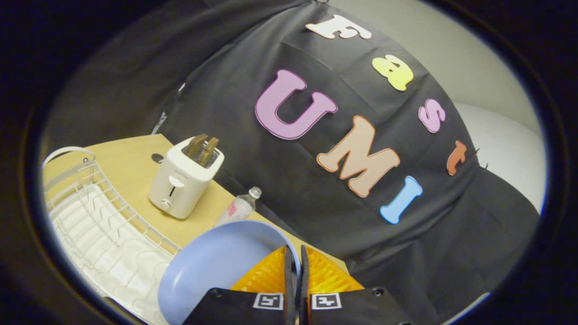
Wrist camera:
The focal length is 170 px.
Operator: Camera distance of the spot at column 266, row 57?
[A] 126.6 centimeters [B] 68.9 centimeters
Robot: B
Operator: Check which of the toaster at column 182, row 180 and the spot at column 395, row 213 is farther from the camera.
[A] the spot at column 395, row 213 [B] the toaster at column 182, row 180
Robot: A
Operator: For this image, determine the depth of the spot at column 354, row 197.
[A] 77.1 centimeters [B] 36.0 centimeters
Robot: A
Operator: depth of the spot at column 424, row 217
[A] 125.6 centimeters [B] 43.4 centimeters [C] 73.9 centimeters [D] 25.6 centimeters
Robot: C
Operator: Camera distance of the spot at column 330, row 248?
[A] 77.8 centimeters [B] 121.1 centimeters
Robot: A
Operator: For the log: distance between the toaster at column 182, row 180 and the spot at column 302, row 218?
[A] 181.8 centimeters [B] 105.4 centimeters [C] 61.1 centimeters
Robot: C
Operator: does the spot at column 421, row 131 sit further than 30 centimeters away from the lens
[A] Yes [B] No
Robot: A
